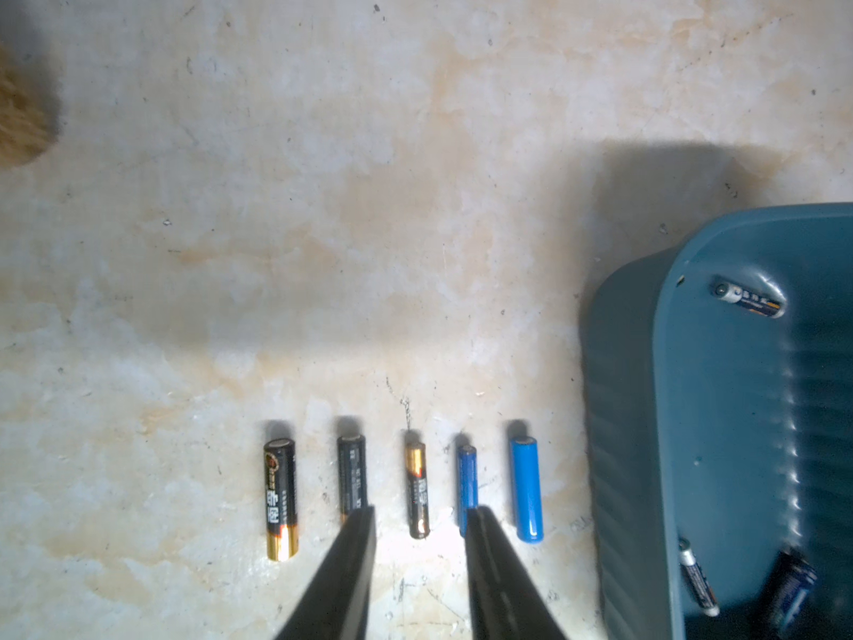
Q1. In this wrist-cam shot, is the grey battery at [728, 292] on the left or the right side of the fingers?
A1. Going by the photo, right.

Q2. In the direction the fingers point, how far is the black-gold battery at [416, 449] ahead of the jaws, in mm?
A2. 69 millimetres along the approach axis.

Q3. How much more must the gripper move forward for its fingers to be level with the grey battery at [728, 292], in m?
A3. 0.127 metres or so.

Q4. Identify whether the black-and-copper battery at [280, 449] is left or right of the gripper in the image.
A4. From what I can see, left.

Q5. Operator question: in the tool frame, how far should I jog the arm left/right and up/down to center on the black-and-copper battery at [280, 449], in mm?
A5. Move 69 millimetres left and 34 millimetres down.

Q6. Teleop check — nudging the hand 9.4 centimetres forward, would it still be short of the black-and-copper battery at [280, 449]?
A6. No

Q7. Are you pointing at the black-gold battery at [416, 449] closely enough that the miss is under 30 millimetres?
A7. No

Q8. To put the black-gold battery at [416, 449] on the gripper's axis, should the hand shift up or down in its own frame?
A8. Move down.

